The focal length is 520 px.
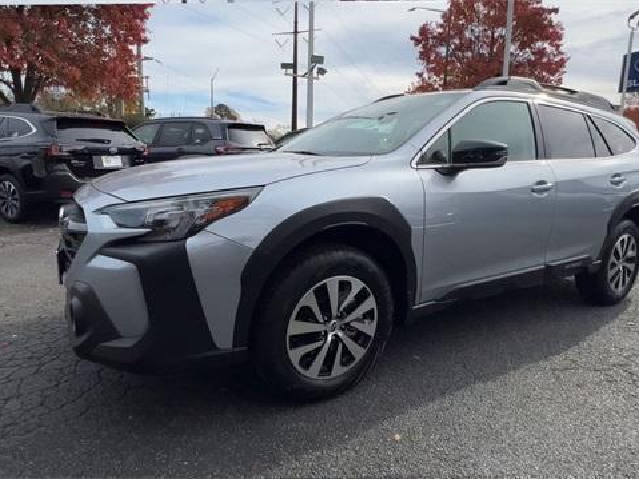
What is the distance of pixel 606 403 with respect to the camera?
267 cm

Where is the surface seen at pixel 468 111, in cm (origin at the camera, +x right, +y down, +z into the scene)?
(93, -80, 319)

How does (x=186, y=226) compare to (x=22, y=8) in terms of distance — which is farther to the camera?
(x=22, y=8)

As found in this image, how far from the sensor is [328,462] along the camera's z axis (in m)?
2.22

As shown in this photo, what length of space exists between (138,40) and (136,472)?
15.3m

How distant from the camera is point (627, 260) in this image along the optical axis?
422 cm

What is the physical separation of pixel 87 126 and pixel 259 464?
672 cm

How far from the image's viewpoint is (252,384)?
2834 millimetres

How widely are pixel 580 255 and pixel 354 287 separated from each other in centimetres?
212

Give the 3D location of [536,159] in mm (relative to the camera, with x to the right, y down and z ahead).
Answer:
(1482, -546, 3465)

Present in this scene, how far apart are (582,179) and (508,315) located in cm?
116

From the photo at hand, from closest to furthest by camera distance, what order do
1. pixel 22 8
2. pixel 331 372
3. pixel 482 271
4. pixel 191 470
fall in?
pixel 191 470, pixel 331 372, pixel 482 271, pixel 22 8

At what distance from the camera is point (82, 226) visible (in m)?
2.52

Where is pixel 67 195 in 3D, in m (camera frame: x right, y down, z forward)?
(-3.37, -0.59, 7.29)

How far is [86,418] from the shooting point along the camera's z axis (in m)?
2.54

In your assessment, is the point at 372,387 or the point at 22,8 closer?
the point at 372,387

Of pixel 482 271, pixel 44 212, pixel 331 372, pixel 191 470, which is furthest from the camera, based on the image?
pixel 44 212

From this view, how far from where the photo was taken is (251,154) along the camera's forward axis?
3473 millimetres

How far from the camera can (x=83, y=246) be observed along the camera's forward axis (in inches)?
94.9

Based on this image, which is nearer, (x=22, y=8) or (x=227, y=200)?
(x=227, y=200)

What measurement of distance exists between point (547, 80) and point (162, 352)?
22.1 m

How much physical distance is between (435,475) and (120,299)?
4.86 ft

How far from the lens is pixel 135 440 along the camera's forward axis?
2.36m
